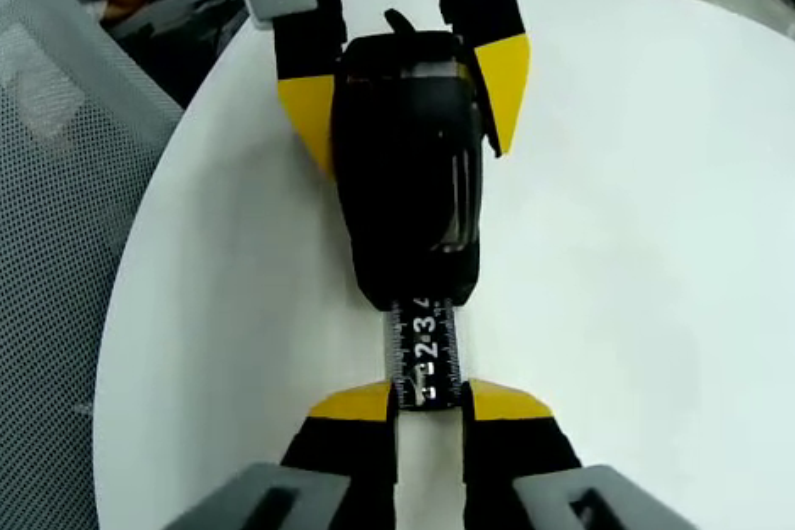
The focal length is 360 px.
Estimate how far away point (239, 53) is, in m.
0.275
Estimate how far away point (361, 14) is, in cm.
30.1
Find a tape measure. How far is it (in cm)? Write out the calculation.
Position in the image: (424, 371)
Edges: (389, 355), (456, 352)
Size in the image = sqrt((456 - 389)^2 + (355 - 352)^2) = 67 px
Actual size: about 2.3 cm
Depth = focal length * actual size / size in the image = 360 * 2.3 / 67 = 12.4 cm
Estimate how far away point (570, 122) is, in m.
0.205
